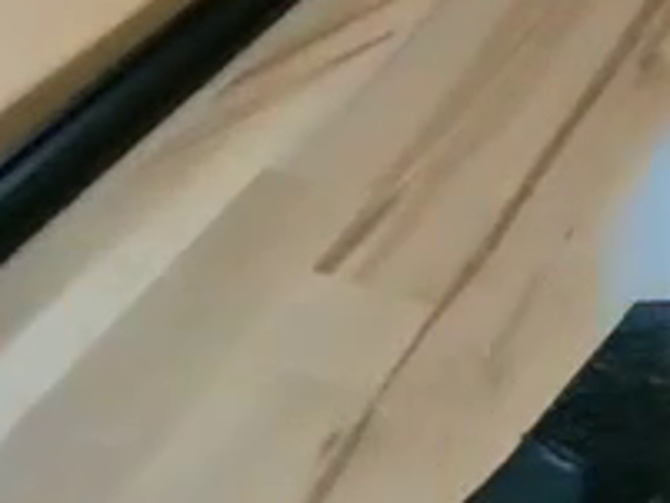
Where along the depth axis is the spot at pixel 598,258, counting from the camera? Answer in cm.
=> 31.4
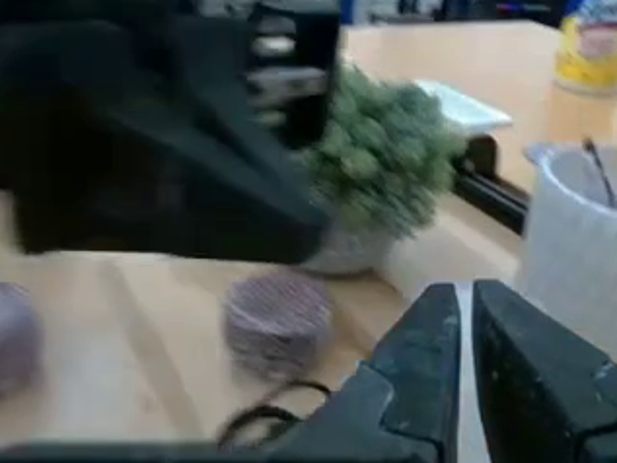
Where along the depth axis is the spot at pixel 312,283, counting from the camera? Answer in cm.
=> 37.5
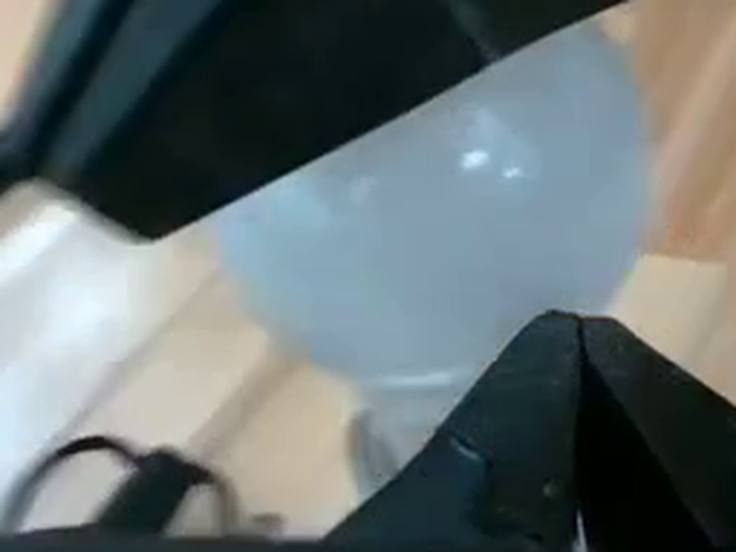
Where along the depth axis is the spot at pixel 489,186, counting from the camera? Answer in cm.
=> 12.5
